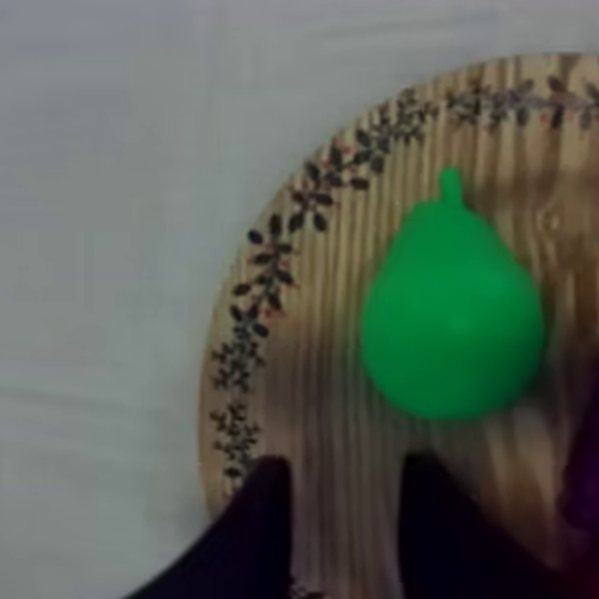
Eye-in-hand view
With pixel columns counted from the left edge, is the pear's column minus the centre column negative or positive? positive
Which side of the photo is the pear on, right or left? right
